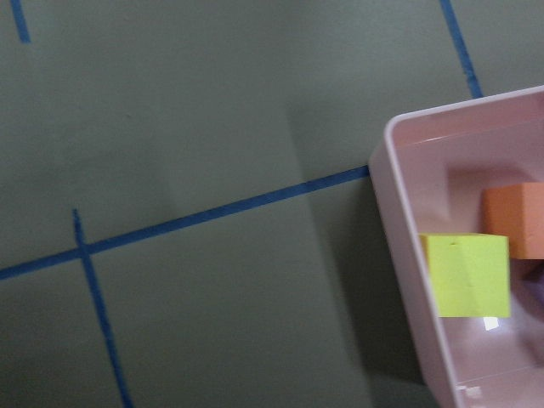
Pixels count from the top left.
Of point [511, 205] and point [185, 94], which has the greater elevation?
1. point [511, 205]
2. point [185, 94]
1
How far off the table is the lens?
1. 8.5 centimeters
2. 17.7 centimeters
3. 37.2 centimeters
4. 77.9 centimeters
3
